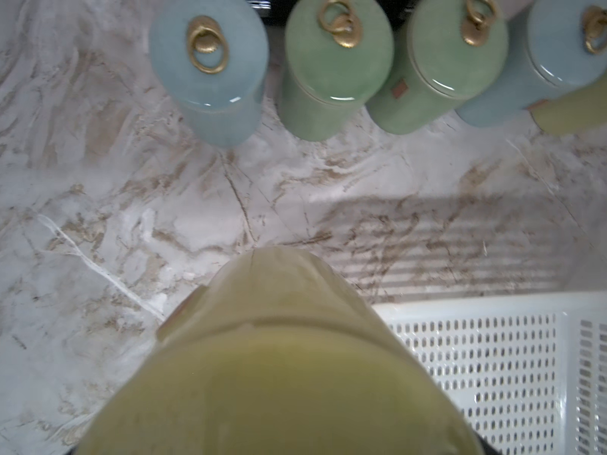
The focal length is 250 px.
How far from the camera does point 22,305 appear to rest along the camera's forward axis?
0.707ft

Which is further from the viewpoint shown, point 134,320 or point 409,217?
point 409,217

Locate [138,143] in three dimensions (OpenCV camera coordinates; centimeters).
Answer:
(-16.1, -7.6, 23.7)

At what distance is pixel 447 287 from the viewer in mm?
297

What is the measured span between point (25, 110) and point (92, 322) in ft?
0.644

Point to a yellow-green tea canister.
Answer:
(275, 355)

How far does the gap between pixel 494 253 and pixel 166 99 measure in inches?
15.06

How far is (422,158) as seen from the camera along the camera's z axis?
0.293 metres

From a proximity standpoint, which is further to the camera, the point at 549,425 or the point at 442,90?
the point at 549,425

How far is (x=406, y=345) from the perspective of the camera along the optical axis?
0.281 meters

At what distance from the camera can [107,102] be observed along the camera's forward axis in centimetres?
23.2

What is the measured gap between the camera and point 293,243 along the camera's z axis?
26.5 centimetres

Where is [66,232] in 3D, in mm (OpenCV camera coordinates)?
(-226, 5, 224)

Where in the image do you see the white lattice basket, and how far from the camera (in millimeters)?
[473, 307], 299 millimeters

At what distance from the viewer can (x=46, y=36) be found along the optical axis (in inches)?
8.78

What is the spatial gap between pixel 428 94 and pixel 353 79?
0.213 ft

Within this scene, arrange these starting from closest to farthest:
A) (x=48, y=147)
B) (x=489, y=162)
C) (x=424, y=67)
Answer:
(x=424, y=67)
(x=48, y=147)
(x=489, y=162)

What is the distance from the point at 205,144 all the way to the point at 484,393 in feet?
1.294

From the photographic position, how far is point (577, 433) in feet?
1.017
